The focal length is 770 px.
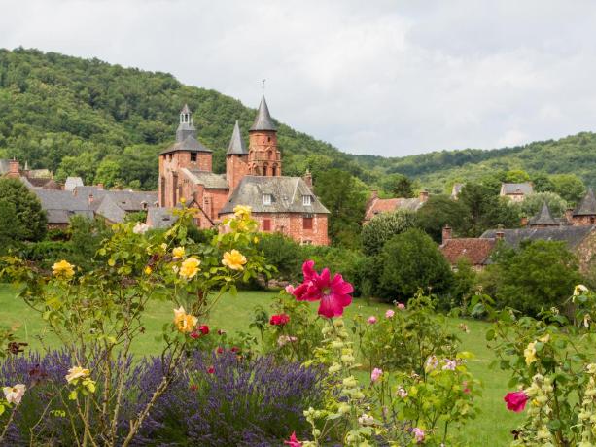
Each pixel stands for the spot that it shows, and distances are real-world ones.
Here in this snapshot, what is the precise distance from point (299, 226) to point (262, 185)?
5.07 m

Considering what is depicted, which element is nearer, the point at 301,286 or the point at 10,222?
the point at 301,286

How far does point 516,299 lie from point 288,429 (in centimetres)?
3665

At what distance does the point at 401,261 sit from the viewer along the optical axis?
47707mm

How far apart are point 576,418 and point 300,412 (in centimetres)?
242

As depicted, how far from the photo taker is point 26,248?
5110cm

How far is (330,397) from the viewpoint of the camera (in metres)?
5.13

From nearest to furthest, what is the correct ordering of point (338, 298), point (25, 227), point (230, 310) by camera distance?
point (338, 298), point (230, 310), point (25, 227)

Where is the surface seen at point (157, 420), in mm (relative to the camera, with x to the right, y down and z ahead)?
(-1225, 1711, 6725)

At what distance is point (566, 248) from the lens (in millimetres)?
51029

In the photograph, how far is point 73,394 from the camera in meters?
5.32

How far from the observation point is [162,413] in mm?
6717

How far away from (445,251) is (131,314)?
5593cm

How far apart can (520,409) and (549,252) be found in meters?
39.6

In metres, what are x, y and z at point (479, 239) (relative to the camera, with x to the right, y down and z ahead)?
(14.44, 1.27, 61.41)

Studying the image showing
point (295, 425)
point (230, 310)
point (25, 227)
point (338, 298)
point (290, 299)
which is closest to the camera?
point (338, 298)

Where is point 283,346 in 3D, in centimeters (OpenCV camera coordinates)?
(-19, 158, 994)

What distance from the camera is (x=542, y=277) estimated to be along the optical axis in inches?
1605

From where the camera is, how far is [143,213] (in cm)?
7740

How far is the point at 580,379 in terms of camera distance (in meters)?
4.32

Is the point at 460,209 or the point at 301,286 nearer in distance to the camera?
the point at 301,286

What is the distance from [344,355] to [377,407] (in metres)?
3.02

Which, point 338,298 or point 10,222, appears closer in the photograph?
point 338,298
